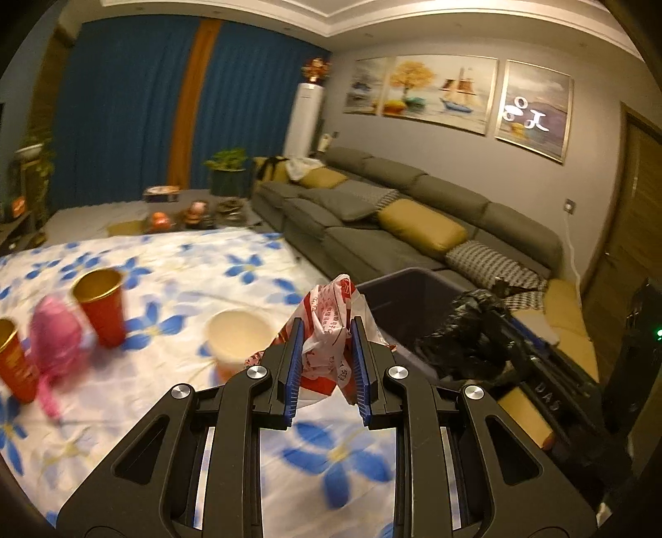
1. For my depth test, please say which of the surface at column 352, row 307 and the surface at column 380, row 72 is the farther object.
The surface at column 380, row 72 is further.
2. Point to the crumpled red-and-white printed plastic bag, then give the depth in cm.
column 331, row 331, 10 centimetres
3. Report the point-to-point distance between the surface at column 310, row 125 and the surface at column 397, row 101. Answer in cm.
It's about 123 centimetres.
4. How far is the bin seen at column 406, row 298 from me, looking through this camera (cm)?
It's about 49 centimetres away.
